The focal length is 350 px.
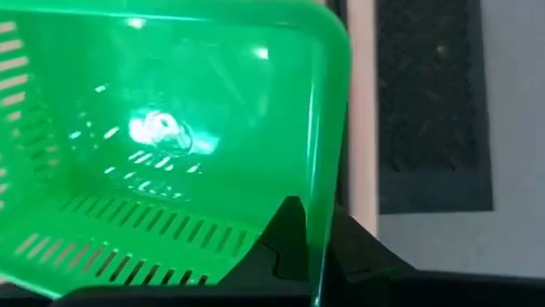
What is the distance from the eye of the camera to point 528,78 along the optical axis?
3.892ft

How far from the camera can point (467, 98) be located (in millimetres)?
579

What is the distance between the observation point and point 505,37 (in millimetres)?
1192

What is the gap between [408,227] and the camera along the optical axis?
1.13m

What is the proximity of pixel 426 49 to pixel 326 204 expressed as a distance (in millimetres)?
588

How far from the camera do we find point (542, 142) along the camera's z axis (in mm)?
1174

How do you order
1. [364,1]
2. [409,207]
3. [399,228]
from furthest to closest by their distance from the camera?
1. [399,228]
2. [409,207]
3. [364,1]

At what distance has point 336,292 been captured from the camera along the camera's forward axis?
0.07m

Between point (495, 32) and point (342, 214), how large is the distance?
4.558ft

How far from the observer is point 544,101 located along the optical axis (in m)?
1.18

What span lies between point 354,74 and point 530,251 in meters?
1.22

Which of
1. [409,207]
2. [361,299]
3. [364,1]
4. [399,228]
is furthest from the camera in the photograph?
[399,228]

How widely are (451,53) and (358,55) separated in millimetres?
385

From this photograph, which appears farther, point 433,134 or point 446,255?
point 446,255

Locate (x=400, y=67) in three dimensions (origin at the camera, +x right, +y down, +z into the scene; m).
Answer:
(0.209, -0.141, 0.577)

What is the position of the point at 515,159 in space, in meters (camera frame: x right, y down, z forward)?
(0.798, 0.020, 1.165)

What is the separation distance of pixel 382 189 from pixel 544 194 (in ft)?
3.09

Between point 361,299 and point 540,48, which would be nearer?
point 361,299

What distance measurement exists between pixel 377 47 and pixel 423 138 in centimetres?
16.7

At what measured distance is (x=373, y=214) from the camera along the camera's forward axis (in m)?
0.28

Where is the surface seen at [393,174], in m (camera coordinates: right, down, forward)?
(0.192, 0.034, 0.563)

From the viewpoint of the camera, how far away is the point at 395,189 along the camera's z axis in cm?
56.2

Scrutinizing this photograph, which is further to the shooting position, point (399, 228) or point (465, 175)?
point (399, 228)
